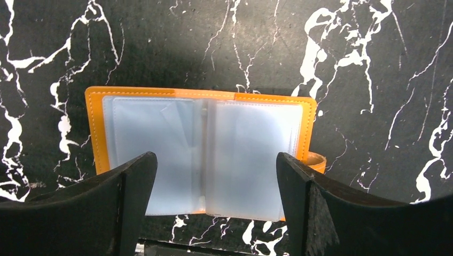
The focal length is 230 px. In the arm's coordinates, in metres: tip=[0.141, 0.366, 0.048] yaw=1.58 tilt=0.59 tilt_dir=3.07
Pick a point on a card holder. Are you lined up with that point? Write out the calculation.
Card holder: pixel (216, 134)
Spot straight below the gripper: (214, 145)
Gap right in the picture ≈ 0.001 m
Gap up in the picture ≈ 0.008 m
Picture right, in the arm's axes = (cos(yaw), sin(yaw)) = (cos(1.58), sin(1.58)) = (-0.009, 1.000)
Picture up, in the arm's axes = (-sin(yaw), cos(yaw)) = (-1.000, -0.009)
Move = gap right × picture right + gap up × picture up = 0.001 × (-0.009, 1.000) + 0.008 × (-1.000, -0.009) = (-0.008, 0.001) m
New position = tip + move = (0.141, 0.366) + (-0.008, 0.001) = (0.133, 0.367) m
Distance to move = √((-0.008)² + 0.001²) = 0.008 m
Lined up (within 0.02 m)? 0.008 < 0.02, so yes
